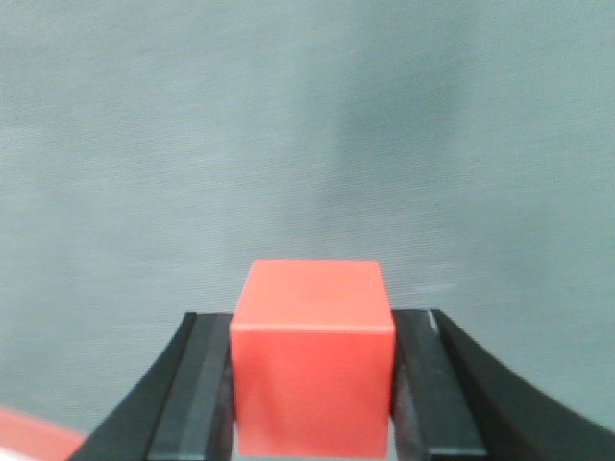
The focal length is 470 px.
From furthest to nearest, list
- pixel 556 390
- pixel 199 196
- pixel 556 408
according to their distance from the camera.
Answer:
1. pixel 199 196
2. pixel 556 390
3. pixel 556 408

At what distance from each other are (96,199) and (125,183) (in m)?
0.022

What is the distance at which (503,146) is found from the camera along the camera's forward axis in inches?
10.18

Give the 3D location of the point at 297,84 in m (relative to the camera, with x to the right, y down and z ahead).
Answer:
(-0.006, -0.076, 0.280)

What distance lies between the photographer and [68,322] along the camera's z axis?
0.304 meters

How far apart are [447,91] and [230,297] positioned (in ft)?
0.564

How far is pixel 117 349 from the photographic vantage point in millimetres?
298

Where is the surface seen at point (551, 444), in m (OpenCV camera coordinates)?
(0.032, 0.030, 0.063)

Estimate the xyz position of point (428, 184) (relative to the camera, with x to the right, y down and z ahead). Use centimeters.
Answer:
(6.7, -1.7, 26.5)

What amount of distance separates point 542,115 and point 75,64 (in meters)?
0.281

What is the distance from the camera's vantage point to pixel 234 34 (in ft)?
0.941

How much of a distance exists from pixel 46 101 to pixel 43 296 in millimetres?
126

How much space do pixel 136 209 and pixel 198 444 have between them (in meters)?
0.246

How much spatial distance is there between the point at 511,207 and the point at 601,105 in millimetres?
69

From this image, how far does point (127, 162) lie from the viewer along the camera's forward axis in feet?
0.981

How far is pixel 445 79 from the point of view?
0.265m

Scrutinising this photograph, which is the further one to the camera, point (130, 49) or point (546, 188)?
point (130, 49)

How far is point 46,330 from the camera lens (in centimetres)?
30.7

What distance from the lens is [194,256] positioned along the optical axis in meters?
0.290

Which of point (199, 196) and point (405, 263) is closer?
point (405, 263)

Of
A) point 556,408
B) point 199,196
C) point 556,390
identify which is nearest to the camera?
point 556,408

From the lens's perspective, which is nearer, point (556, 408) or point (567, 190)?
point (556, 408)

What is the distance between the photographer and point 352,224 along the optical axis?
10.72 inches
